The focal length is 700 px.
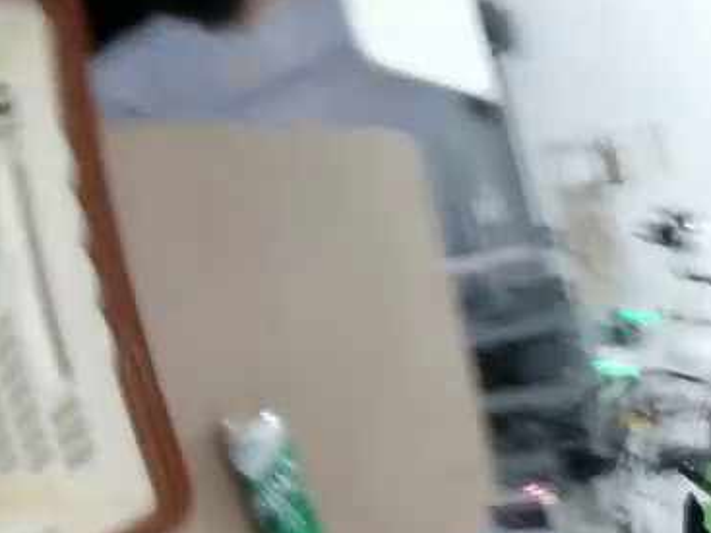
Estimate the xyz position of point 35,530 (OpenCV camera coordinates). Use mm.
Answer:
(-147, 113, 278)

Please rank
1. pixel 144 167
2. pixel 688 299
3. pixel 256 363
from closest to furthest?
pixel 144 167 → pixel 256 363 → pixel 688 299

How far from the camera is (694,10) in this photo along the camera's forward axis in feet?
12.017

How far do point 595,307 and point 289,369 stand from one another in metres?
2.104

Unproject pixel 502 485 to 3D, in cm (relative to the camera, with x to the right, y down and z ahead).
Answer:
(60.8, 91.3, 278.3)

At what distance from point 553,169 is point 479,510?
66.58 inches

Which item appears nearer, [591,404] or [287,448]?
[287,448]

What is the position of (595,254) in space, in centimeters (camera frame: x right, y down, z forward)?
(96.6, -5.9, 272.4)

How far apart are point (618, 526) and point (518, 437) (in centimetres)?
56.4

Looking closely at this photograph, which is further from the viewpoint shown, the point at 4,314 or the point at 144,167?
the point at 144,167

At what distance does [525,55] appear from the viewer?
427.6cm

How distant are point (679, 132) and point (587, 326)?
206.4 centimetres

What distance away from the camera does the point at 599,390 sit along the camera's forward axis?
2.394 m

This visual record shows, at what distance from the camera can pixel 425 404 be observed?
92.1 centimetres

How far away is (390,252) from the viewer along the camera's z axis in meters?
0.926

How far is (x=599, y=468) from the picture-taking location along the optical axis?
2587 millimetres

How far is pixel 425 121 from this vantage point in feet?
11.643

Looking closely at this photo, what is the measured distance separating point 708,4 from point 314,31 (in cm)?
243.0

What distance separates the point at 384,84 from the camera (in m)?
3.254

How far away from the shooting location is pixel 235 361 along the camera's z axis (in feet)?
2.052

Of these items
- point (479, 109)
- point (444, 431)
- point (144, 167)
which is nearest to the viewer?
point (144, 167)

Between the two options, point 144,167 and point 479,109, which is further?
point 479,109

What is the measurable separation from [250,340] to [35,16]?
41.4 centimetres
